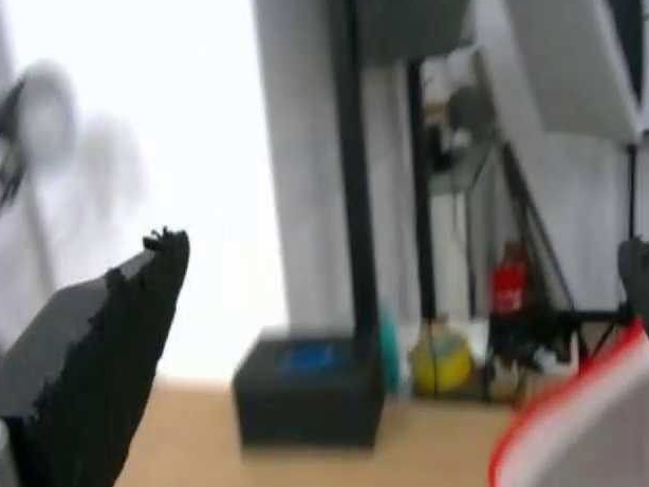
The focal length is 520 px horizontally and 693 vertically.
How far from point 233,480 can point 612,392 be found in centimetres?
58.5

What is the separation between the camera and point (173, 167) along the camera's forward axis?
90.9cm

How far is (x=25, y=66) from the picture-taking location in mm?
995

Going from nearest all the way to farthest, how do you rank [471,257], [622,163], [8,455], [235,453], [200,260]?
[8,455] < [235,453] < [200,260] < [471,257] < [622,163]

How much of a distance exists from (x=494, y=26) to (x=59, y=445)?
2960 mm

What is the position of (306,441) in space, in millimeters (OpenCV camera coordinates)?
(-25, 213, 742)

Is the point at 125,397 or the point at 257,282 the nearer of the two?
the point at 125,397

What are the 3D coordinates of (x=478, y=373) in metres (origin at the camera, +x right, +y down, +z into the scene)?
(0.323, 0.204, 1.055)

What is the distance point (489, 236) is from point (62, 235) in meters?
2.211

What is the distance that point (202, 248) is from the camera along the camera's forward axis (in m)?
0.924

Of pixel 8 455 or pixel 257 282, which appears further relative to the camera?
pixel 257 282

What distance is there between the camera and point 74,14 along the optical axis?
0.922 metres

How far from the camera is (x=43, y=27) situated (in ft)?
3.143

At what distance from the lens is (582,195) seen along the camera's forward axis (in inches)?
107.75

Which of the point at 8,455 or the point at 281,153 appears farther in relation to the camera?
the point at 281,153

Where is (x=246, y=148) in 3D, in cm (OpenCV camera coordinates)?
(-12.3, -11.6, 84.1)

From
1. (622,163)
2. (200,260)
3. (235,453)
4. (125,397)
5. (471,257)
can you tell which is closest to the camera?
(125,397)

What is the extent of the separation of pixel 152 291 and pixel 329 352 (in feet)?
2.253

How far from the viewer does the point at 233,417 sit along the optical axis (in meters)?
0.867

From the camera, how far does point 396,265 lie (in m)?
1.514

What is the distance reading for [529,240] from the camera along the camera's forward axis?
2766mm

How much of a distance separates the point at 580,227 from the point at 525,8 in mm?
1463

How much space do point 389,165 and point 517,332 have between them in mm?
1342
